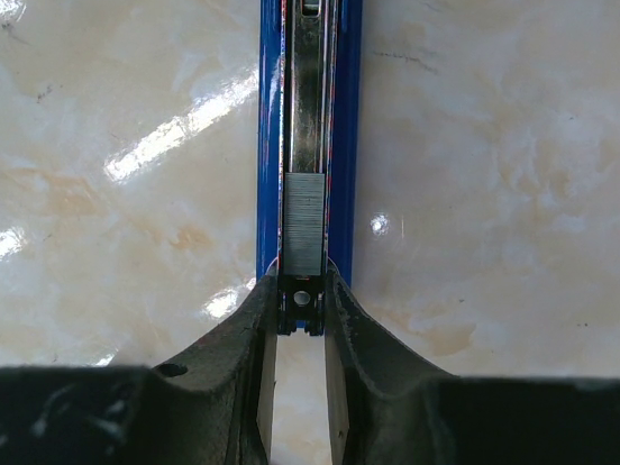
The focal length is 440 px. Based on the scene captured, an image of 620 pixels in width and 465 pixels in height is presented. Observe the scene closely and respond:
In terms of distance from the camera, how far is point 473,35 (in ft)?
0.481

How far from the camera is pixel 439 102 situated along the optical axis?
15.4 cm

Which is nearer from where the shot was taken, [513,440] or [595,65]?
[513,440]

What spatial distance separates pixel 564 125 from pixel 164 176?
0.147 meters

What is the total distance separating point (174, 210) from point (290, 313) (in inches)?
2.47

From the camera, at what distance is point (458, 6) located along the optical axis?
0.144 m

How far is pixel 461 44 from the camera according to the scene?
14.8 centimetres

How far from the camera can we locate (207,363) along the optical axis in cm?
7.8

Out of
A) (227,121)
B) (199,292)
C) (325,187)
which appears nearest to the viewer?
(325,187)

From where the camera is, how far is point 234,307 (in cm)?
18.1

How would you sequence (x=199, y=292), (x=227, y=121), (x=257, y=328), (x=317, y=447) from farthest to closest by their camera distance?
1. (x=317, y=447)
2. (x=199, y=292)
3. (x=227, y=121)
4. (x=257, y=328)

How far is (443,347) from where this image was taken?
0.604ft

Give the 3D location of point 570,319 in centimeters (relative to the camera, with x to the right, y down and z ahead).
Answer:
(10.7, 3.6, 17.9)

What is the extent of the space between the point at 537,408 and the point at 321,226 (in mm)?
107

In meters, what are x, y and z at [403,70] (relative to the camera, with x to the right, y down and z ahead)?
(0.032, -0.056, 0.151)

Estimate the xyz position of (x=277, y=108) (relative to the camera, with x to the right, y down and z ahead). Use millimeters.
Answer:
(-10, -39, 139)

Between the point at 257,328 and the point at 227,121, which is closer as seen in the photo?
the point at 257,328

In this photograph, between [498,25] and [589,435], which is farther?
[498,25]

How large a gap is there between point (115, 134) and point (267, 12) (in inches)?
2.78

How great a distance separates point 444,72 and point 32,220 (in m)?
0.165

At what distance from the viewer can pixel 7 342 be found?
7.46 inches

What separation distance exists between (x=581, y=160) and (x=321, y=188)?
100mm

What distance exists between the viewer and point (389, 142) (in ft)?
0.521
